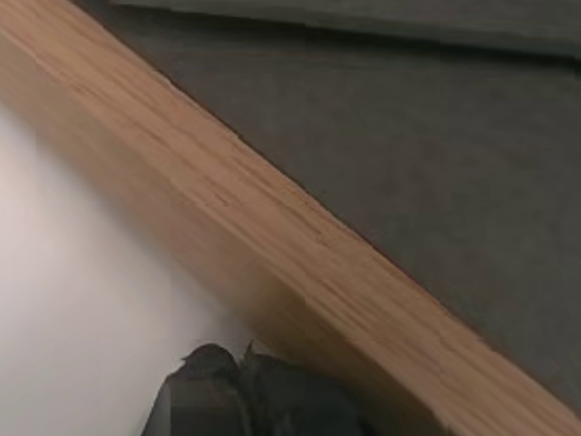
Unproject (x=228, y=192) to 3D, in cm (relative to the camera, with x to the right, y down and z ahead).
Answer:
(-0.6, -0.2, 8.6)

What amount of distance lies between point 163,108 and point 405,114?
26 millimetres

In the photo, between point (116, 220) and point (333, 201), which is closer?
point (333, 201)

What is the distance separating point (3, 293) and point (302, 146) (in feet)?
0.145

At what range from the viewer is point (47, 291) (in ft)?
0.344

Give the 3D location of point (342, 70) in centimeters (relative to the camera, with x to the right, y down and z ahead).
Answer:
(0.5, -1.6, 9.6)

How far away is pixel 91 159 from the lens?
0.317 feet

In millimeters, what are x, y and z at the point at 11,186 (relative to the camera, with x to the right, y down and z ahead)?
(-39, -4, 113)

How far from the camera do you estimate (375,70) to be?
9.7 centimetres

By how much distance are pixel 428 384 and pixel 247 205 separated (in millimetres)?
25

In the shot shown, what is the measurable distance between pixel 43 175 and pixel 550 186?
0.213 feet

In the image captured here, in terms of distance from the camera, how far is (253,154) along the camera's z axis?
8.9cm

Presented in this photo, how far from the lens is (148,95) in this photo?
90 millimetres

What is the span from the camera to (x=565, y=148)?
0.311ft

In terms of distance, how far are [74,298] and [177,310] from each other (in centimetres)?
1.4

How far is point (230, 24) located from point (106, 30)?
14mm

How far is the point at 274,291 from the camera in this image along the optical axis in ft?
0.275

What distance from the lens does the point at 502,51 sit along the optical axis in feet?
0.327

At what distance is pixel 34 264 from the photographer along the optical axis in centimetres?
10.7
